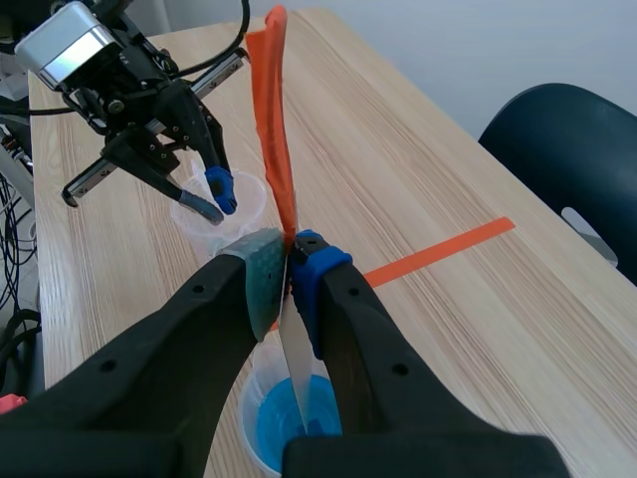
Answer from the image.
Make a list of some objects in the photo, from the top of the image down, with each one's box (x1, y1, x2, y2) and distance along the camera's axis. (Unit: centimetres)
- dark green chair: [479, 84, 637, 285]; 52.6 cm
- orange tape strip: [364, 217, 515, 288]; 46.6 cm
- clear plastic cup: [237, 344, 341, 477]; 30.8 cm

